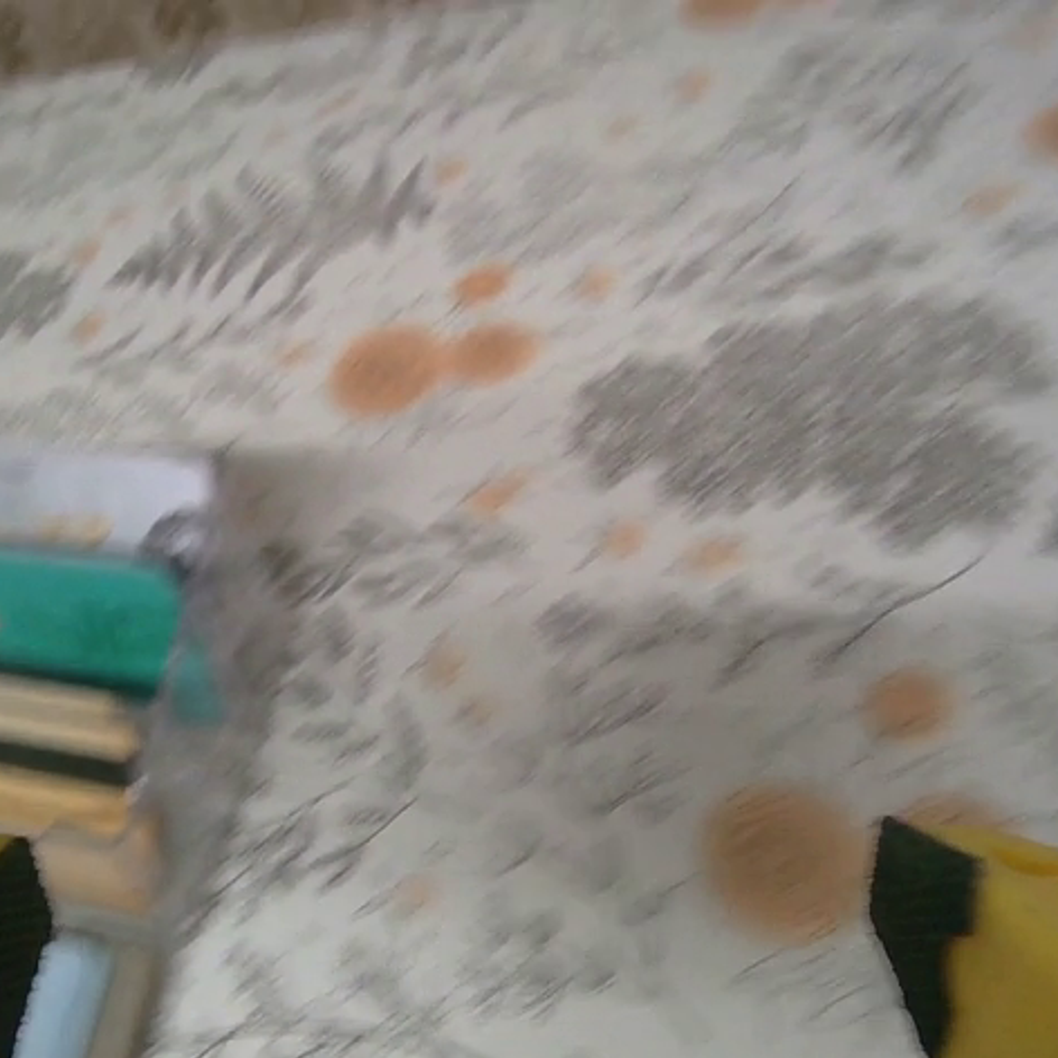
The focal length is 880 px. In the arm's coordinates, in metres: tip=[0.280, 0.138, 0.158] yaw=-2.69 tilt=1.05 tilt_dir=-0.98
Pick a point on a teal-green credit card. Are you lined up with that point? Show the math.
Teal-green credit card: pixel (75, 617)
Spot straight below the gripper: (597, 1013)
Offset right in the picture ≈ -0.130 m
Offset up in the picture ≈ 0.099 m
Picture right, in the arm's axes = (cos(yaw), sin(yaw)) = (cos(-2.69), sin(-2.69)) = (-0.900, -0.436)
Picture up, in the arm's axes = (-sin(yaw), cos(yaw)) = (0.436, -0.900)
Move = offset right × picture right + offset up × picture up = -0.130 × (-0.900, -0.436) + 0.099 × (0.436, -0.900) = (0.160, -0.032) m
Goal = tip + move = (0.280, 0.138) + (0.160, -0.032) = (0.440, 0.106) m
Length of the move = √(0.160² + (-0.032)²) = 0.163 m
Lined up (within 0.02 m)? 0.163 ≥ 0.02, so no
